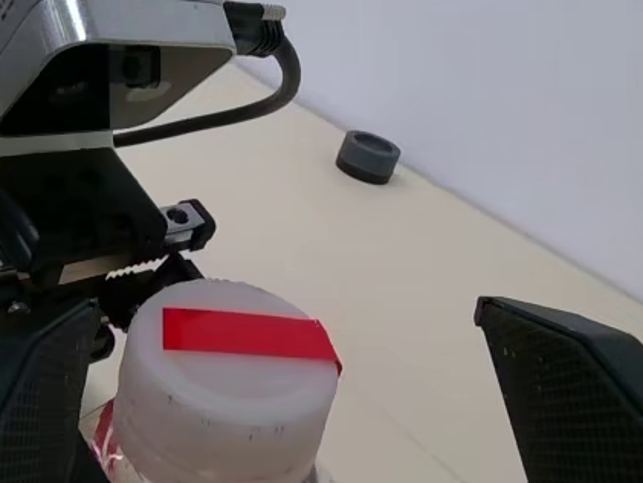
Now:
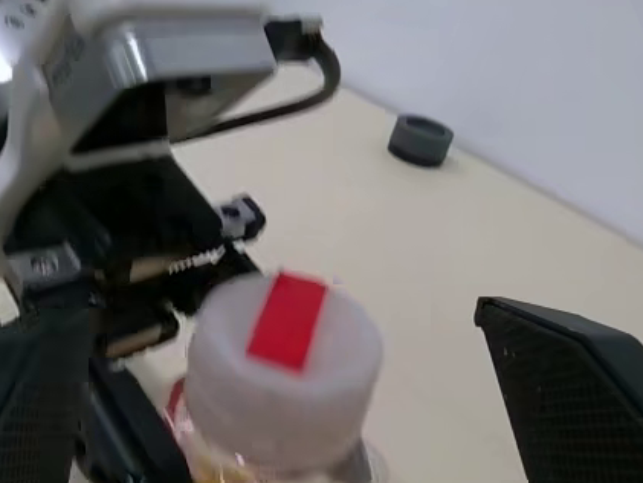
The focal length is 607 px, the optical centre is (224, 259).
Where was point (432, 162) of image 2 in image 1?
[380, 179]
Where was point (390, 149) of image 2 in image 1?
[338, 164]
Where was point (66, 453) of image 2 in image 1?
on the gripper
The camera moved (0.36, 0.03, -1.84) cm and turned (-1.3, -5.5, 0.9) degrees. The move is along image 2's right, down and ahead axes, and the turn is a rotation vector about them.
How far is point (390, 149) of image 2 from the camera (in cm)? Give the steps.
Match in image 1: (338, 164)
Lens distortion: small
With the camera's turn undone = (338, 164) rotated by (1.3, 5.5, -0.9) degrees = (399, 145)
Parallax in x = 399 - 390 = 9 px, too small to triangulate
Estimated depth: about 63.9 cm
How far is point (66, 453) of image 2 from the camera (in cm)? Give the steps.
Match in image 1: it moves with the camera, so can't triangulate
Estimated depth: about 8.9 cm
